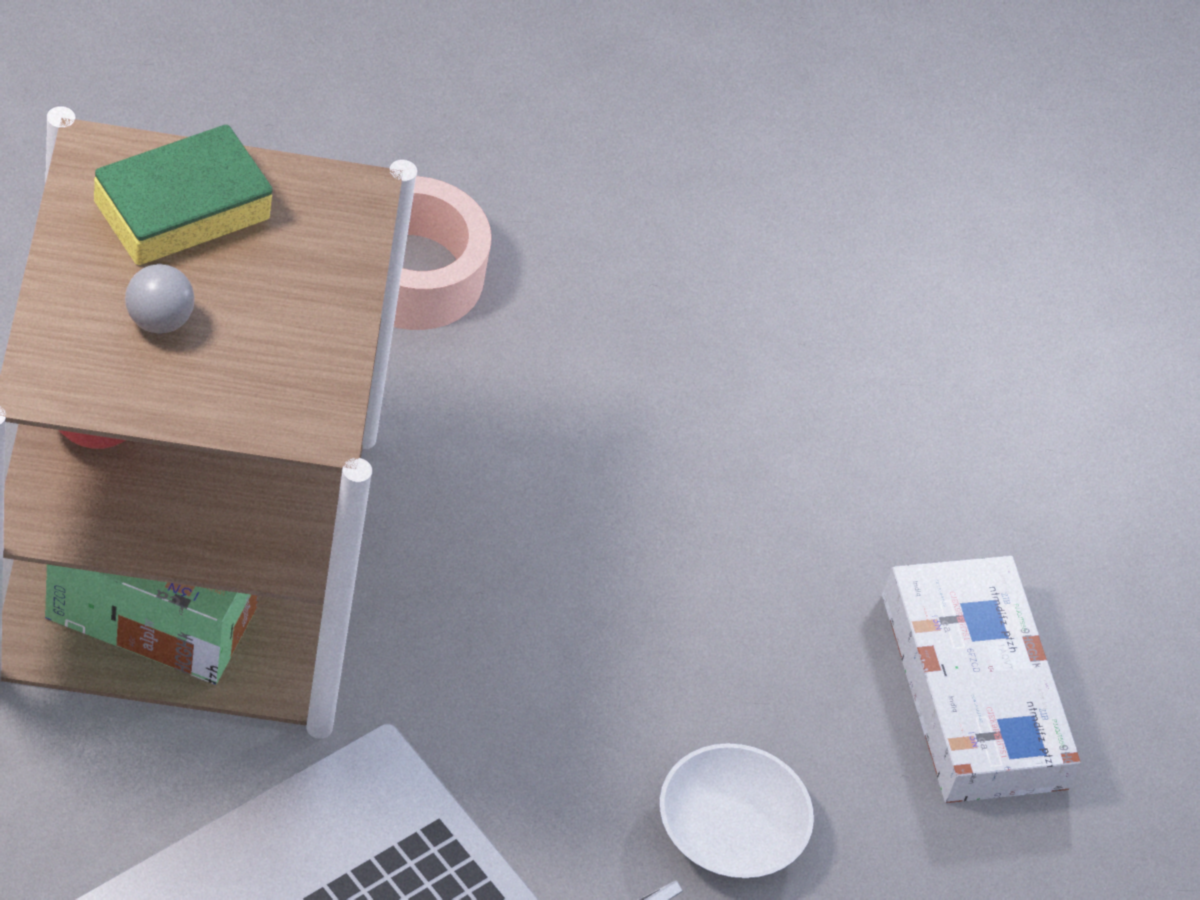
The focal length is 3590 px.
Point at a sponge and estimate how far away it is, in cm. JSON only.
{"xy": [182, 194], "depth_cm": 227.2}
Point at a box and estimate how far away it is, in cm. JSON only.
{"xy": [980, 679], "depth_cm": 248.5}
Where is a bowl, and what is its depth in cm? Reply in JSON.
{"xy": [736, 810], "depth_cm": 243.1}
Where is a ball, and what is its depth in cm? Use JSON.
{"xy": [159, 298], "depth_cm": 220.9}
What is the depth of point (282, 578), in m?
2.317
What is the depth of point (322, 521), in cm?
234.9
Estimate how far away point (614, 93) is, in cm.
282.3
